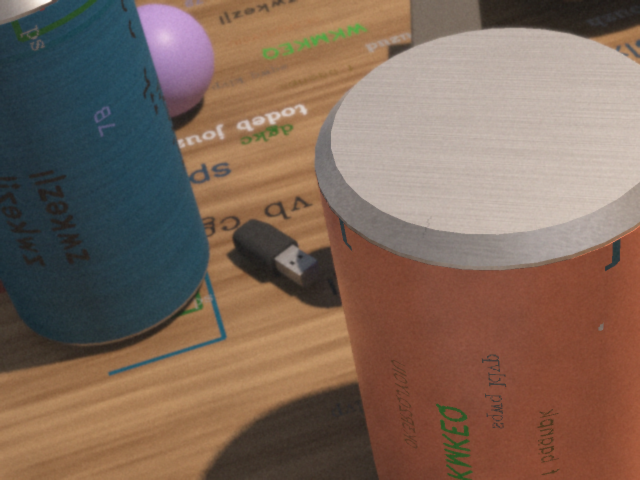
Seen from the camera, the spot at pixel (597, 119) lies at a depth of 21.4 centimeters.
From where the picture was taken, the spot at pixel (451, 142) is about 21.6 centimeters away.
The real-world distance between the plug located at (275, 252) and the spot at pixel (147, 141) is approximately 6.1 centimeters.
